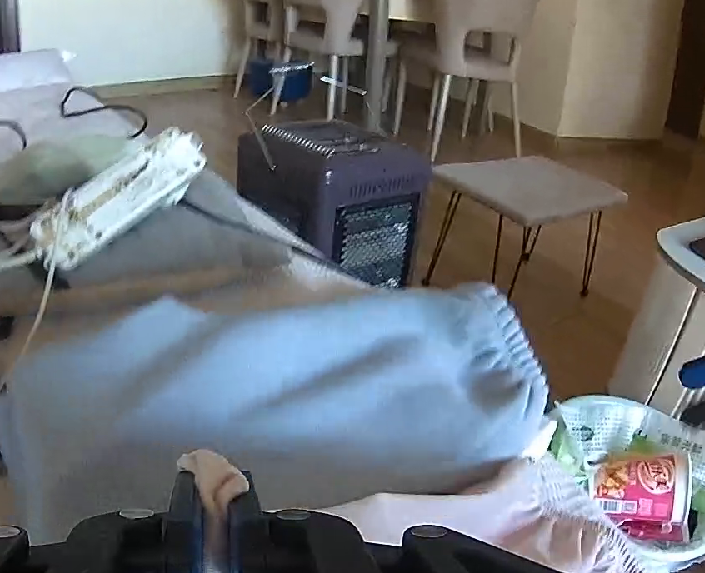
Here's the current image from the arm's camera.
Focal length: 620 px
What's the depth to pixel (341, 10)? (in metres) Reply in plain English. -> Pixel (341, 10) appears at a camera distance of 2.462 m.
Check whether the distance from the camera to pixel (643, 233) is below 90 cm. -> nope
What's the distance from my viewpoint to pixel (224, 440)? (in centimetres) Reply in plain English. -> Pixel (224, 440) has a depth from the camera of 31.0 cm.
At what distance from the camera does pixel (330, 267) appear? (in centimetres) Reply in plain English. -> In this image, the depth of pixel (330, 267) is roughly 66.5 cm.
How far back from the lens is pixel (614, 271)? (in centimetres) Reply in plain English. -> The z-distance from the camera to pixel (614, 271) is 184.3 cm.
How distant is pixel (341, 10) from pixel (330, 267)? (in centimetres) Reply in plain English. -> The estimated distance from pixel (341, 10) to pixel (330, 267) is 213.0 cm.
